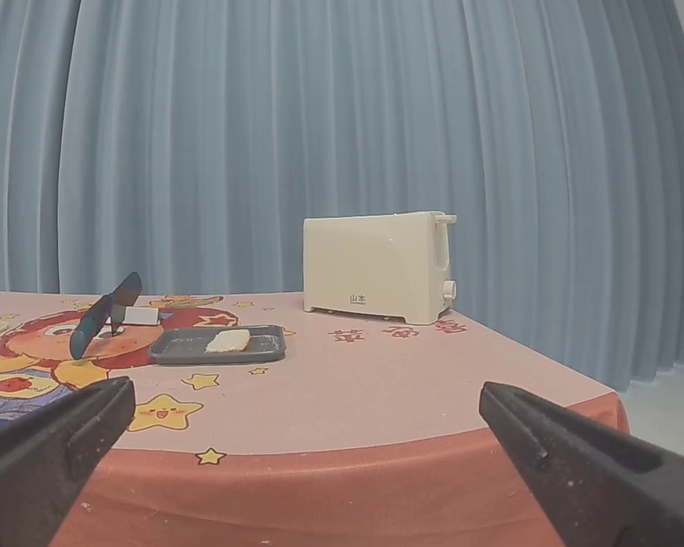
Pixel (x=508, y=360) is how far from the camera in millimeters? Roughly is fine. Digits only.
385
I need to know which is nearer the camera, pixel (x=500, y=232) or pixel (x=336, y=281).
pixel (x=336, y=281)
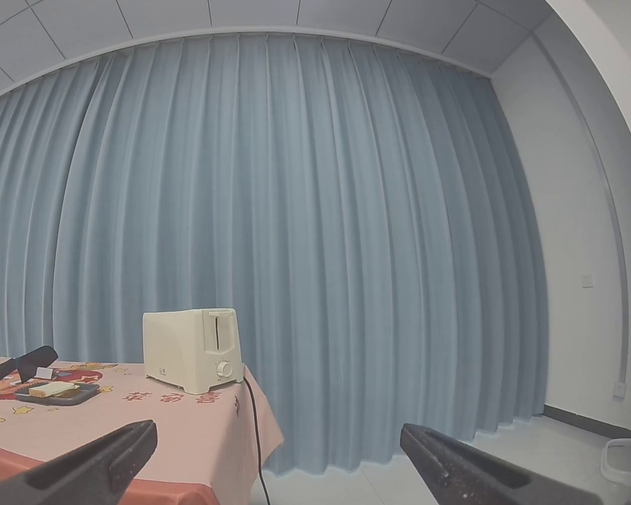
Pixel (x=194, y=167) is how far from the camera in millimeters? Roughly is fine. Digits only.
1303
I need to know which is nearer the camera, the toaster located at (x=193, y=350) or pixel (x=113, y=115).
toaster located at (x=193, y=350)
